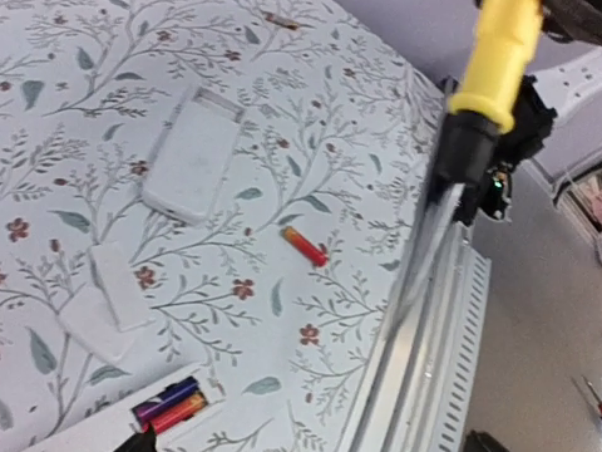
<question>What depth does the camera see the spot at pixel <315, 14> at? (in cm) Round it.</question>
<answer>54cm</answer>
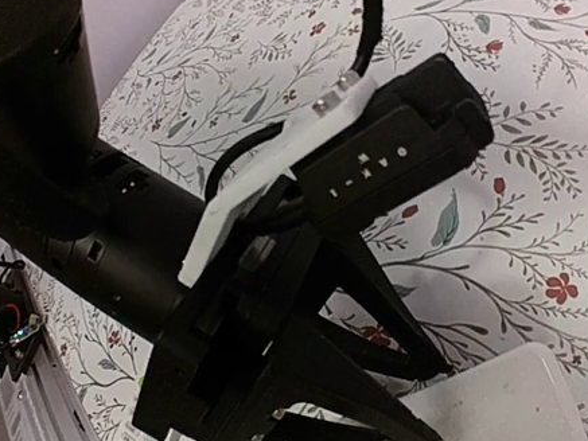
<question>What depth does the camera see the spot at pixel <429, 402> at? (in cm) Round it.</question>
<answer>17cm</answer>
